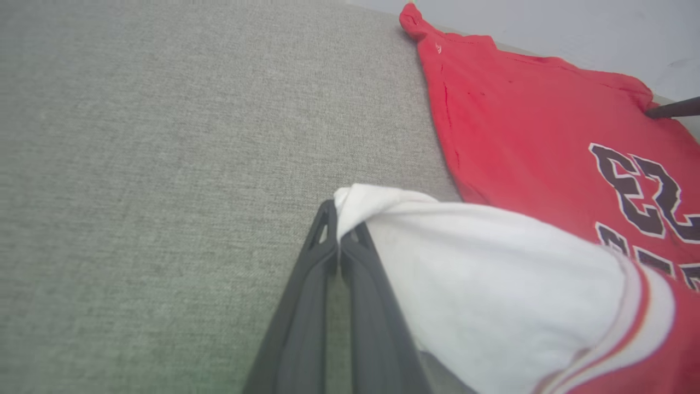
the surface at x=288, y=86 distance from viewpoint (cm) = 17.8
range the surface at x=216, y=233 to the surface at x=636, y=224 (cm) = 26.2
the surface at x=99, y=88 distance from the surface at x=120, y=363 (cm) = 14.6
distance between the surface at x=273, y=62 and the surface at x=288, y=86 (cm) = 2.8
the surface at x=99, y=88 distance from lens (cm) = 14.5
